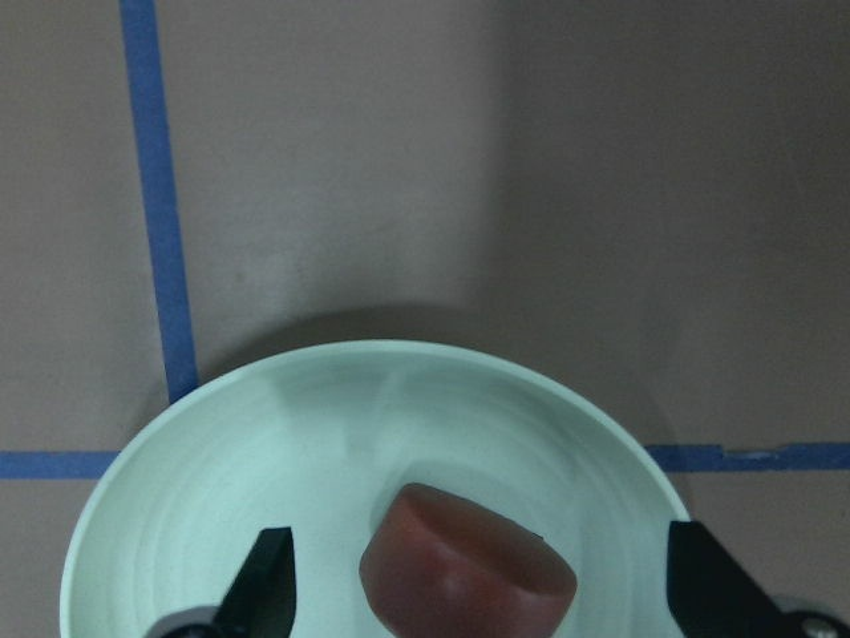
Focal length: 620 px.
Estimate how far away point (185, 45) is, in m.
0.176
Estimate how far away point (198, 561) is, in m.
0.203
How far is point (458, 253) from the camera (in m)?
0.190
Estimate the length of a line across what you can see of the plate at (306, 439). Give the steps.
True size: about 16.4 cm
Edges: (94, 489), (674, 489)
Size in the image = 674 - 94 = 580 px
